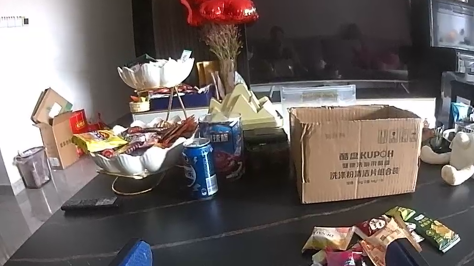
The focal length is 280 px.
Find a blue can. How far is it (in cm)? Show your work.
Pixel: (198, 151)
Endpoints: (184, 170), (214, 166)
Size in the image = √((214 − 184)² + (170 − 166)²) = 30 px
True size ≈ 5.7 cm
Depth = focal length × true size / size in the image = 280 × 5.7 / 30 = 53.2 cm
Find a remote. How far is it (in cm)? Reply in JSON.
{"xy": [99, 203], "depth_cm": 51.4}
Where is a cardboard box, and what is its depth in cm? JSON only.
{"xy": [347, 153], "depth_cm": 46.6}
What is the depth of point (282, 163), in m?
0.63
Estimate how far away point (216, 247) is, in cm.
40.7
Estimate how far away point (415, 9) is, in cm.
159.9
